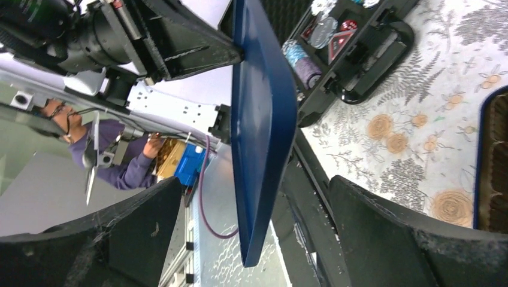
Suppose the poker case near (378, 46) gets flicked horizontally so it crosses the whole picture before leaving. Does it go left or right?
Answer:
Left
Scanning sideways across the image, starting from which edge, right or left, would the red die near (348, 25) turn up later?
Answer:
Left
